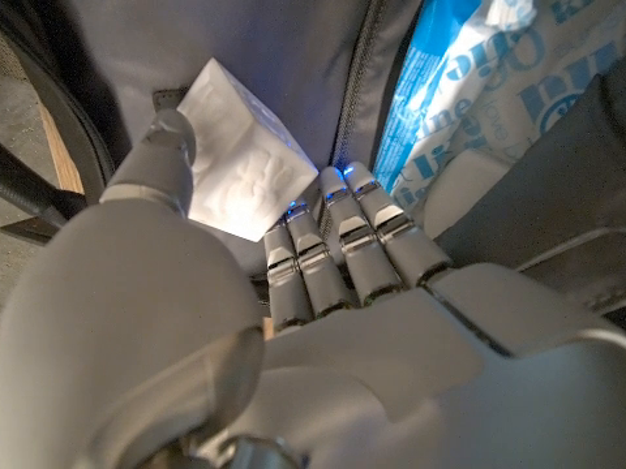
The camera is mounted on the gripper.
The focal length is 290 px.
Prompt: Guess how far the spot at (x=127, y=111) is from the lens. Roughly is fine.
Response: roughly 138 mm

Prompt: Distance of the spot at (x=502, y=47) from the lens? Roughly is fine.
Response: roughly 144 mm

Prompt: How far is the spot at (x=164, y=73) from me, looking through this camera? Roughly is fine.
Response: roughly 131 mm

Prompt: What is the true 3D distance from the spot at (x=407, y=55) to the spot at (x=97, y=121)? Roughly is fine.
Response: roughly 156 mm

Prompt: which one closer to camera, the spot at (x=63, y=162) or the spot at (x=97, y=121)?
Response: the spot at (x=97, y=121)

Prompt: Tell me how far into the scene the spot at (x=407, y=55) sits, measured from the camera. Roughly is fine.
Response: roughly 150 mm

Prompt: Distance, the spot at (x=502, y=47) to the spot at (x=446, y=180)? Roughly is fine.
Response: roughly 71 mm

Prompt: What's the distance from my viewpoint to the spot at (x=446, y=180)? Roughly is fine.
Response: roughly 195 mm

